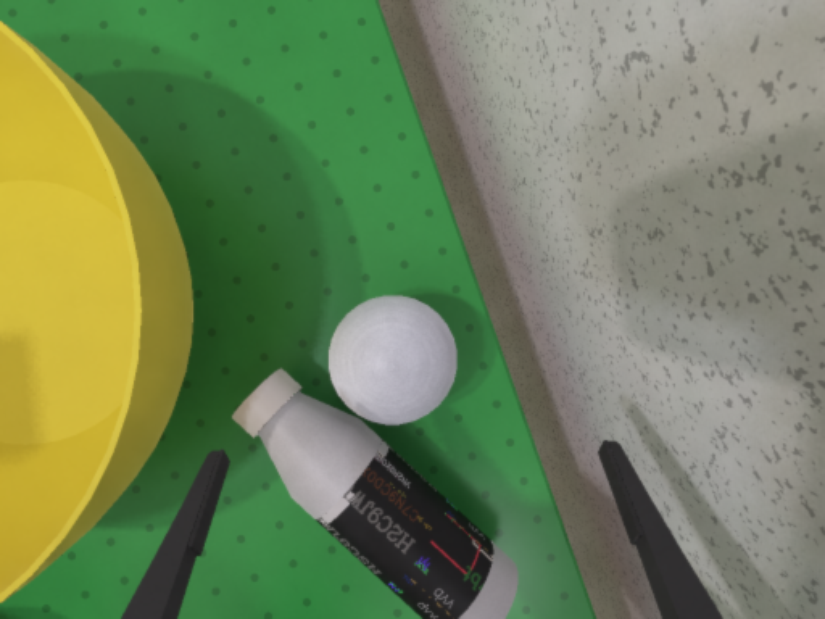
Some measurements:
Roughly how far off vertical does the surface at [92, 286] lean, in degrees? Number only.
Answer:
90
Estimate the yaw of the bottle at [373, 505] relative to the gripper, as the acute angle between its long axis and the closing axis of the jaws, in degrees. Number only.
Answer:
44
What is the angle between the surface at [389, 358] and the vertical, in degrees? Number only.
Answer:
83
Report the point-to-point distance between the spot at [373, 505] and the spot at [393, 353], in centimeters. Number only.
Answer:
7
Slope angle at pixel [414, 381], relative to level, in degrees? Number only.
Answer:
24
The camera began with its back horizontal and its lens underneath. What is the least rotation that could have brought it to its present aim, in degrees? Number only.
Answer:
1
